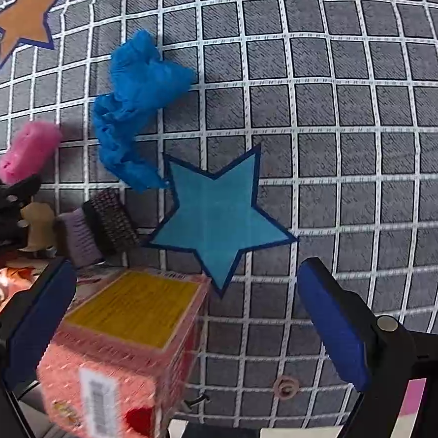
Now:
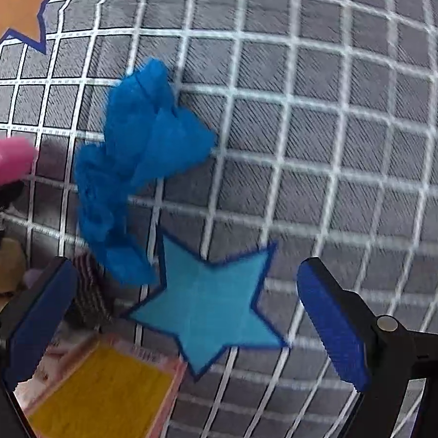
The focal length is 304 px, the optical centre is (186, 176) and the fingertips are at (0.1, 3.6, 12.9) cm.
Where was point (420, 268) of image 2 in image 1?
[391, 150]
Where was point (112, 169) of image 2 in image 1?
[120, 108]
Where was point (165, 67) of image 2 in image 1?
[149, 35]
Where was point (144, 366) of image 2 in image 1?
[171, 281]
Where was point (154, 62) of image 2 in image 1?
[141, 32]
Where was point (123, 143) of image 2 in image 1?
[126, 87]
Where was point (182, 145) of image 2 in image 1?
[170, 79]
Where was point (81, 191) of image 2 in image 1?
[99, 136]
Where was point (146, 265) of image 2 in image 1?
[158, 177]
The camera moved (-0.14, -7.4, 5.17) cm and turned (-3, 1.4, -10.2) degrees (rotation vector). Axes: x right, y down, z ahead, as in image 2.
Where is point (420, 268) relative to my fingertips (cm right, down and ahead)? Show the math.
In image 1: (391, 150)
Lens distortion: too large to triangulate
Estimated depth ≈ 17.2 cm
Right of the camera ≈ 17.8 cm
Down from the camera ≈ 7.0 cm
From the fingertips = (right, down, depth) − fingertips = (17.8, 7.0, 17.2) − (0.1, 3.6, 12.9) = (17.7, 3.4, 4.3) cm
Is that point where the fingertips would close? no
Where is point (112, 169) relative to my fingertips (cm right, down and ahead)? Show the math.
In image 1: (120, 108)
Lens distortion: small
Corrected for the turn = (120, 108) rotated by (3, -1.4, 10.2) degrees = (126, 79)
Disparity in y = 79 − 169 = -90 px
Pixels from centre = 79 − 176 = -97 px
Depth = (focal length × move down − pixels from centre × move ahead) ÷ disparity = (304 × (-7.4) − (-97) × 5.17) ÷ (-90) = (-2249.6 − (-501.49)) ÷ (-90) = -1748.11 ÷ (-90) = 19.4 cm
Right of the camera = (x − centre x) × depth ÷ focal length = (112 − 186) × 19.4 ÷ 304 = -4.7 cm
Down from the camera = (y − centre y) × depth ÷ focal length = (169 − 176) × 19.4 ÷ 304 = -0.4 cm
From the fingertips = (right, down, depth) − fingertips = (-4.7, -0.4, 19.4) − (0.1, 3.6, 12.9) = (-4.8, -4.0, 6.5) cm
Is that point where the fingertips would close? no
